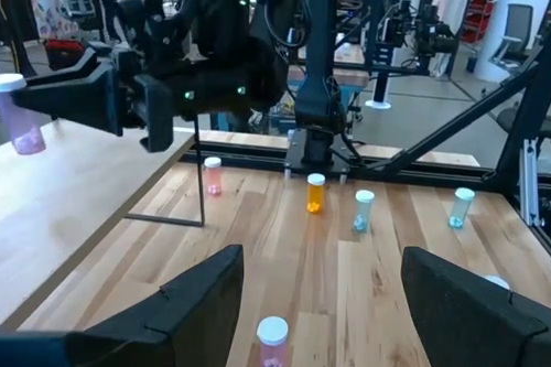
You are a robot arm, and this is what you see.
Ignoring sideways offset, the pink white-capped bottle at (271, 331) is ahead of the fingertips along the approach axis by 16.2 cm.
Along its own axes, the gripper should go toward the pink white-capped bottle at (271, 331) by 3.4 cm to the left and 16.1 cm down.
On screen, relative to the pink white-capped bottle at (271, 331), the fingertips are higher.
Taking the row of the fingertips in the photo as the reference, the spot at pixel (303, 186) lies above it.
